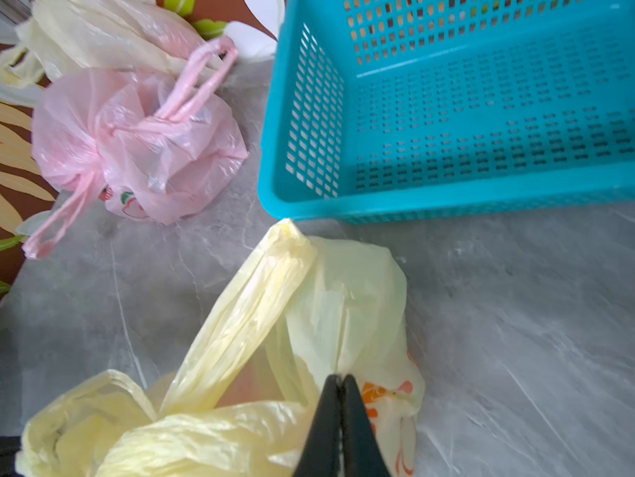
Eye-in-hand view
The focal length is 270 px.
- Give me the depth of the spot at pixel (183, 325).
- 33 cm.
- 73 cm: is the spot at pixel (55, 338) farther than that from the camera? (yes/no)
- No.
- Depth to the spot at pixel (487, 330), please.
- 21 cm.
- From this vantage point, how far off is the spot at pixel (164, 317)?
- 35 cm.
